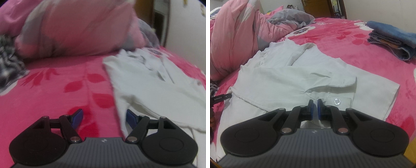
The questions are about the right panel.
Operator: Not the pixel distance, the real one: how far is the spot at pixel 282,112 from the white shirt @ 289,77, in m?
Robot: Best guess: 0.126 meters.
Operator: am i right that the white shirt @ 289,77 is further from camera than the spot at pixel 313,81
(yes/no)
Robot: yes
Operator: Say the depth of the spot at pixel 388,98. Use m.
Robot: Close to 0.115 meters.
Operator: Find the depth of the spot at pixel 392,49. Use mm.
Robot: Looks like 186 millimeters.
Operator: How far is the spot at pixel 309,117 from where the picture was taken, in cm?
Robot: It's 9.4 centimeters away.
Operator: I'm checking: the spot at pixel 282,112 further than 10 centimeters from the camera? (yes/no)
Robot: no
